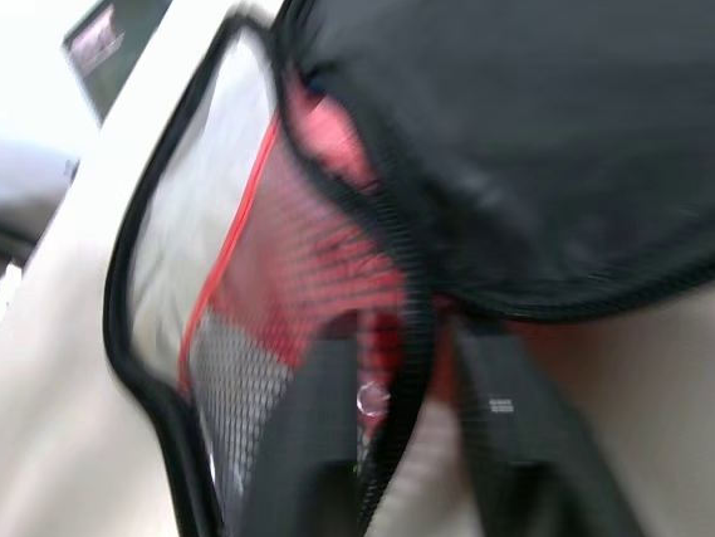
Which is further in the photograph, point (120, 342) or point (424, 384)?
point (120, 342)

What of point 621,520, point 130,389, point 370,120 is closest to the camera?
point 621,520

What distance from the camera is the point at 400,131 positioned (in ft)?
0.48

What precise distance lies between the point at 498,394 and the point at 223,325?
0.12 metres

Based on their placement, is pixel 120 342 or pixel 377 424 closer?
pixel 377 424

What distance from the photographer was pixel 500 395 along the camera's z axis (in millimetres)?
72

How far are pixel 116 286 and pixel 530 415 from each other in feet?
0.73

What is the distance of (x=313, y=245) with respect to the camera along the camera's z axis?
13.8 centimetres

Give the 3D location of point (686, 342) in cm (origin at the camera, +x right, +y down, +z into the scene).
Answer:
(6.8, 1.5, 10.3)

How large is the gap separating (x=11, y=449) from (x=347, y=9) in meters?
0.34

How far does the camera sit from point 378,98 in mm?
165

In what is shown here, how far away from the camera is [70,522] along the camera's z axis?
9.35 inches

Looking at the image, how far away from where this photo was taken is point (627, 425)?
0.342 feet

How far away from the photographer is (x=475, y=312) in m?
0.09

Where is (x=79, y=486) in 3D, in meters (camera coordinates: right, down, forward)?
(-0.141, 0.110, 0.246)

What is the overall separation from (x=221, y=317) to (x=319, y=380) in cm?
10.5

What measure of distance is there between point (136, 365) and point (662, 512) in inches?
7.47

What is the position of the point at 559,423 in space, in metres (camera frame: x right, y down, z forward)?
(0.028, 0.021, 0.068)

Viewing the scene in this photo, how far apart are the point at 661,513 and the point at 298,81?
6.49 inches

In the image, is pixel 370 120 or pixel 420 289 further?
pixel 370 120

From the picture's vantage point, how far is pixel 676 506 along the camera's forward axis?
0.314 ft

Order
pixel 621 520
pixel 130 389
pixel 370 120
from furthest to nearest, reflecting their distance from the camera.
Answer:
pixel 130 389 → pixel 370 120 → pixel 621 520

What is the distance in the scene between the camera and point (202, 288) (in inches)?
7.57
